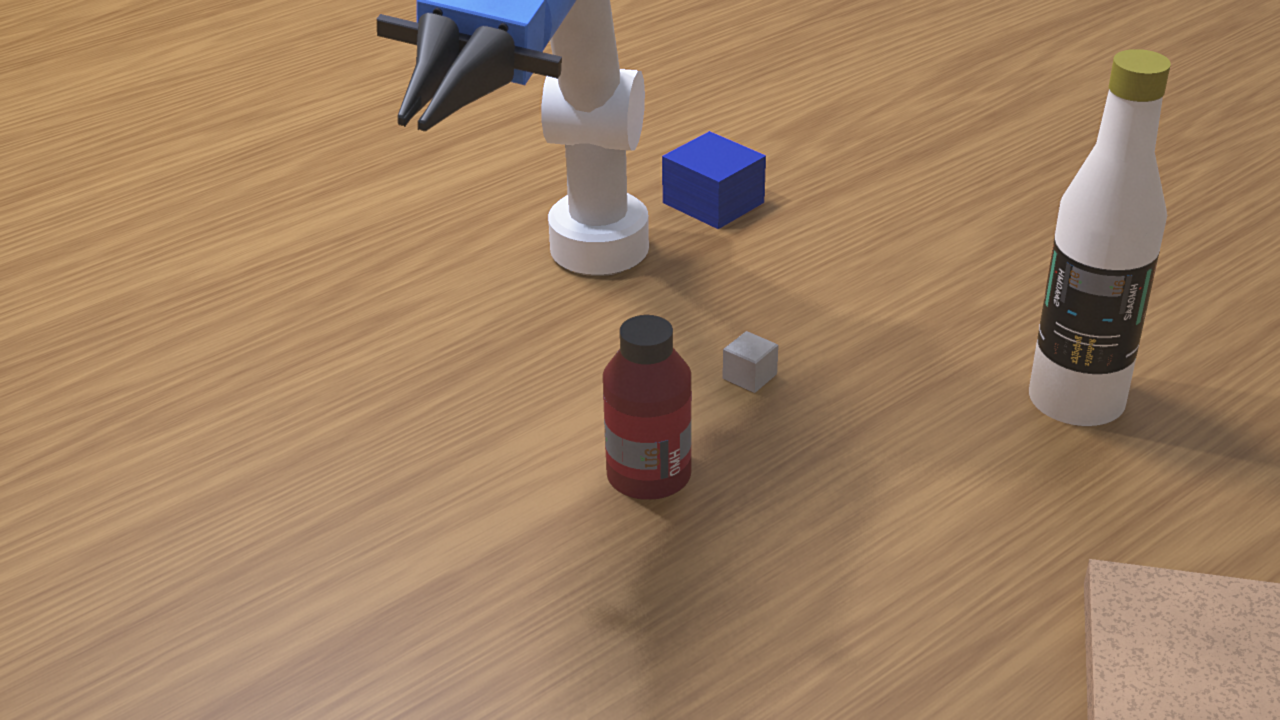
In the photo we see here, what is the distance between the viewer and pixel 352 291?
1.079 m

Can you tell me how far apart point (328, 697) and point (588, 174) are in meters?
0.424

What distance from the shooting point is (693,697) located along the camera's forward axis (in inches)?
30.53

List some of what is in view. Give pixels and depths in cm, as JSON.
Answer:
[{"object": "bottle", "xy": [1104, 255], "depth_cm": 87.2}]

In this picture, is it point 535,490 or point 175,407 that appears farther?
point 175,407

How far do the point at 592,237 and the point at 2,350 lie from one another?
40.6 cm

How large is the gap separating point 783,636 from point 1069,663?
5.81 inches

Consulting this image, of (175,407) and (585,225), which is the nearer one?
(175,407)

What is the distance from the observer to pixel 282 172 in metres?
1.218

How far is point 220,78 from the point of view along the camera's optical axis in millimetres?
1356

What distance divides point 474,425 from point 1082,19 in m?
0.784

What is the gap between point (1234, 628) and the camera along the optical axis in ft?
2.558

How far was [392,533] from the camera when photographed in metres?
0.877

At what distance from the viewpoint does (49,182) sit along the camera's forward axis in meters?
1.212

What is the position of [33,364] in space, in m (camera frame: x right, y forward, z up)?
(-0.403, 1.015, -0.003)

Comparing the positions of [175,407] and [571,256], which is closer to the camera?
[175,407]

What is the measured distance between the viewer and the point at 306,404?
38.41 inches

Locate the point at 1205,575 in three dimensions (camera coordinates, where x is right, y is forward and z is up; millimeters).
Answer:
(300, 810, -114)
